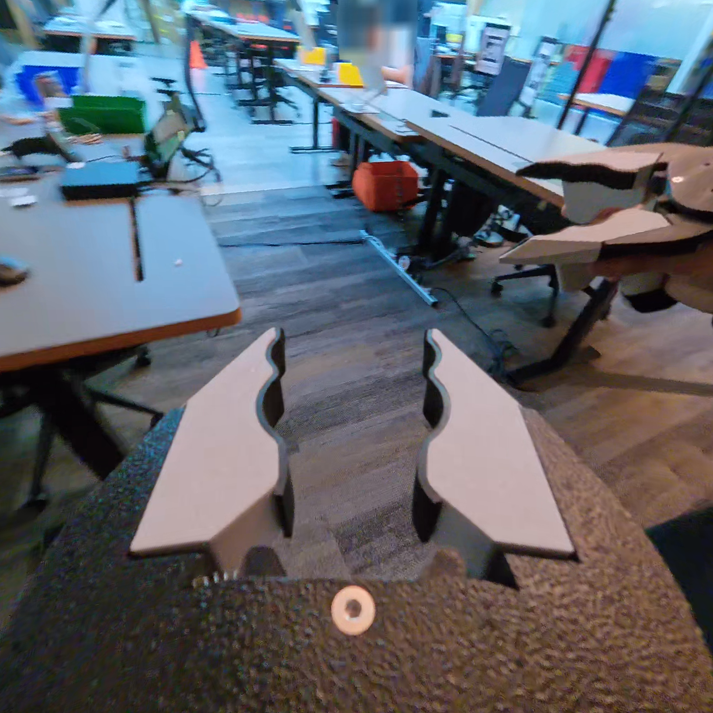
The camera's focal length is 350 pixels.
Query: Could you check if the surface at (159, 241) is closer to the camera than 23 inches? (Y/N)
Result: N
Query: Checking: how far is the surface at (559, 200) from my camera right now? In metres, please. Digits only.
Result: 1.149
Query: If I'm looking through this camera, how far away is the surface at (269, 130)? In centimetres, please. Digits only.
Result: 444.4
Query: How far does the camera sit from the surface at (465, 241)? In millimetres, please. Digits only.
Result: 2684
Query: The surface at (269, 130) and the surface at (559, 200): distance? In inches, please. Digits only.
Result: 171.5
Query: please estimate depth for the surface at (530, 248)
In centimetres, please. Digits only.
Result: 26.1
